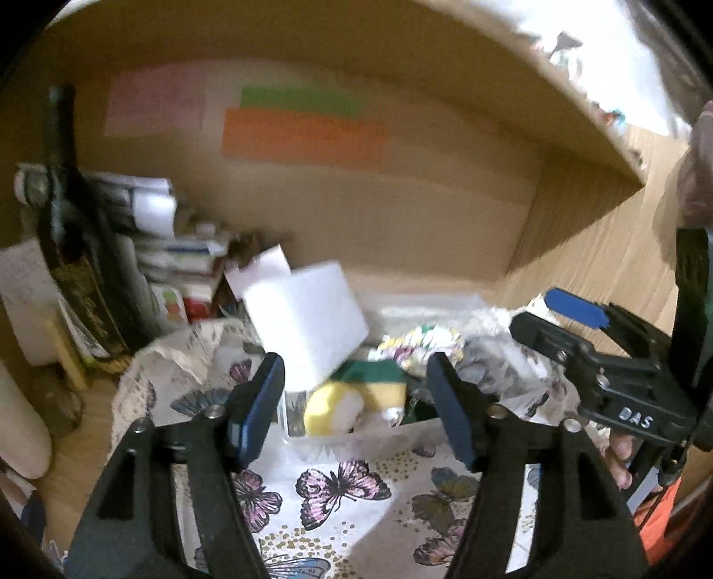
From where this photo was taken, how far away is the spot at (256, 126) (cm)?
26.9 cm.
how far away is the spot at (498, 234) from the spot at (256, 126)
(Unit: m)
0.443 m.
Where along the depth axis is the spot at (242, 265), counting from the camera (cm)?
27.7 cm.
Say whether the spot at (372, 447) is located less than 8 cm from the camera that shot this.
No.
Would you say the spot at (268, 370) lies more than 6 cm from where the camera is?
Yes.
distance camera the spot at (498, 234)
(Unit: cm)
46.0 cm.
